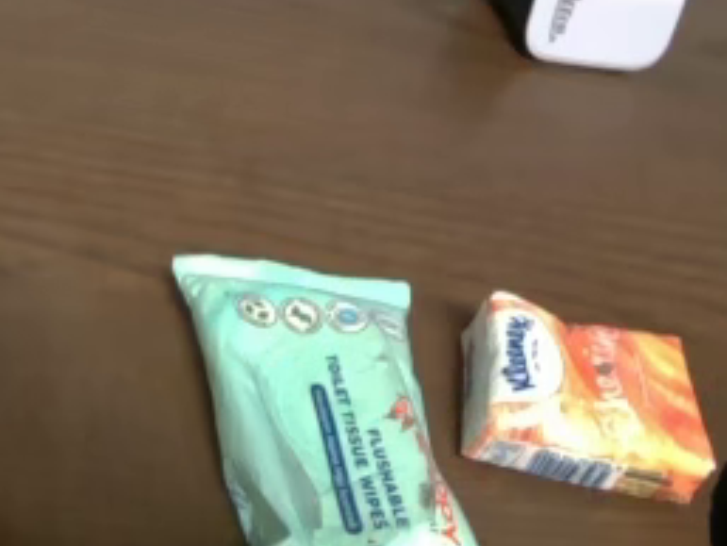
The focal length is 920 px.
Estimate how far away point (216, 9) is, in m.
0.491
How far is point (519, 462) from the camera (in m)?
0.291
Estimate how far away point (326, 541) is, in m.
0.235
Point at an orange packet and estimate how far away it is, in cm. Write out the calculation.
Pixel: (584, 408)
Endpoints: (466, 369), (702, 428)
Span in the image = √((702 - 466)² + (428 - 369)²) = 243 px
True span ≈ 7.5 cm
Distance = focal length × true span / span in the image = 920 × 7.5 / 243 = 28.4 cm
